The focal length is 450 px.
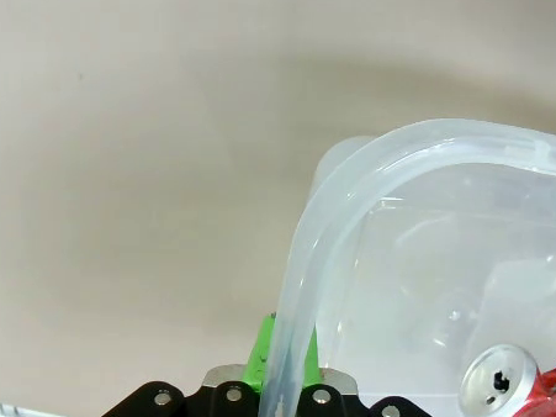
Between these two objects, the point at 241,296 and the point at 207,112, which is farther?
the point at 241,296

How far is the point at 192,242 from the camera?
0.344m

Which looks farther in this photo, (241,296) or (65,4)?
(241,296)

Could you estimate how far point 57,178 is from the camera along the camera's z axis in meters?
0.323

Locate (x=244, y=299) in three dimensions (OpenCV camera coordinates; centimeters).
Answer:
(-2.7, 7.4, 36.1)

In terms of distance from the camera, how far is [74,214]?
0.332 m

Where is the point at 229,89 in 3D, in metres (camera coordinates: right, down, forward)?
(-0.034, -0.085, 0.309)

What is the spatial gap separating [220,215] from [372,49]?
16.7cm

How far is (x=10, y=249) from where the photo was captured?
340mm

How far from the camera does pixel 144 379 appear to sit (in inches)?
15.17

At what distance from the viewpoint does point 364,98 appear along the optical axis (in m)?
0.314

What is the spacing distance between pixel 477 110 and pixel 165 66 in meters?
0.236

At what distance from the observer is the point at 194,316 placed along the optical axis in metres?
0.365

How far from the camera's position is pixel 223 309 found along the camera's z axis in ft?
1.192

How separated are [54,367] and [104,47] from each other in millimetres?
299

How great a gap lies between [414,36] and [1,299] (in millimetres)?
416

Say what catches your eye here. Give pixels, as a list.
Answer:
- crushed red can [535, 389]
